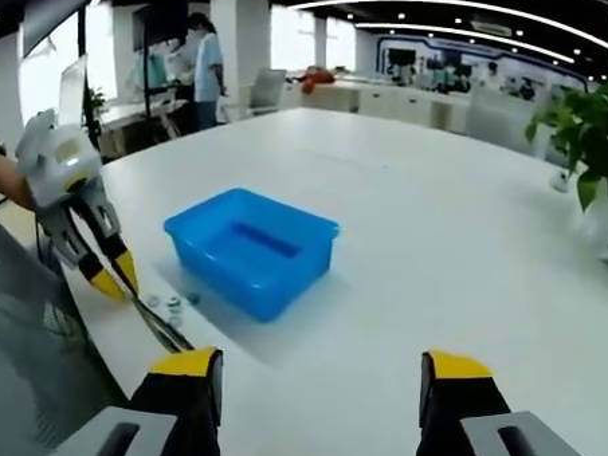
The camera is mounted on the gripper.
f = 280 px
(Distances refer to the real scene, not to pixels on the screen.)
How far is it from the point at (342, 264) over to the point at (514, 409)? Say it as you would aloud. Twenty-four centimetres
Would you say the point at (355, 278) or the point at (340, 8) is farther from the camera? The point at (340, 8)
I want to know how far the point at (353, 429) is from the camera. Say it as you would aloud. Sixteen centimetres
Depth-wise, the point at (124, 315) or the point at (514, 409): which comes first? The point at (514, 409)
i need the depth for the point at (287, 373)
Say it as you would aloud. Twenty centimetres
